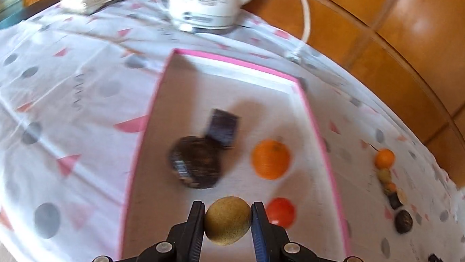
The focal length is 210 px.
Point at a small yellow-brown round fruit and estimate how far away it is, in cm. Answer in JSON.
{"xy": [227, 226], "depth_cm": 10.4}
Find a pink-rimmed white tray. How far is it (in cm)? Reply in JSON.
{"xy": [317, 133], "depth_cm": 23.0}
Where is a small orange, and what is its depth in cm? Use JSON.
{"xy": [384, 158], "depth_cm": 28.4}
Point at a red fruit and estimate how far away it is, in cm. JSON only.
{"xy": [281, 212], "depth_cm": 16.2}
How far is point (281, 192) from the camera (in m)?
0.199
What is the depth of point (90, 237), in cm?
12.6
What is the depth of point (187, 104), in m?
0.228
